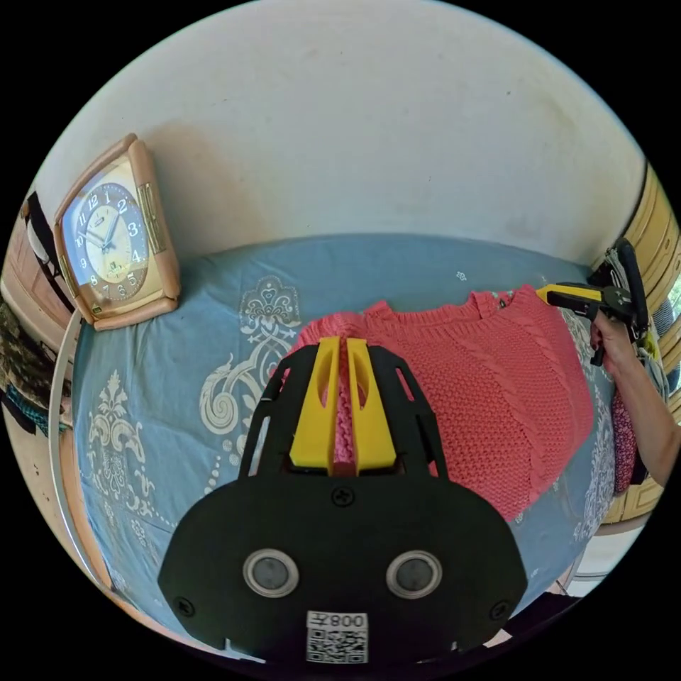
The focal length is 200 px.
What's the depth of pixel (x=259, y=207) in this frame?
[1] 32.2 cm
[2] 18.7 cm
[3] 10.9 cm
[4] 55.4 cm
1

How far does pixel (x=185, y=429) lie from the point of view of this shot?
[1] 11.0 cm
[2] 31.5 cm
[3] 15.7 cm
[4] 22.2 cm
4

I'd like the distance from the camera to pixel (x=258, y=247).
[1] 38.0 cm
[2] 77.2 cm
1

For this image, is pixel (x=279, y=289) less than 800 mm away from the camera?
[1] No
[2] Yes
2

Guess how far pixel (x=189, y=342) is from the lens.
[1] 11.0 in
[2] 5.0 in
1

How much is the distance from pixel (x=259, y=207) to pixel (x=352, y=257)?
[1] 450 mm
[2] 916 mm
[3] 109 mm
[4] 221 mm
4

